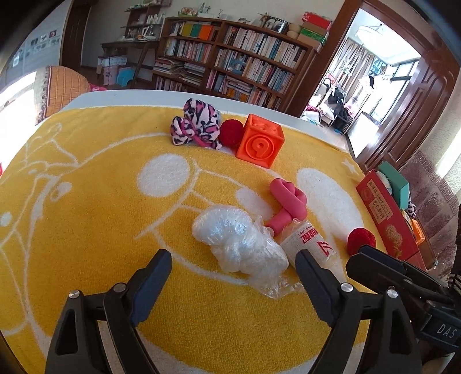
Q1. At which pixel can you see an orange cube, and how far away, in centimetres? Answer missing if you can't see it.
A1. (x=259, y=142), 22 centimetres

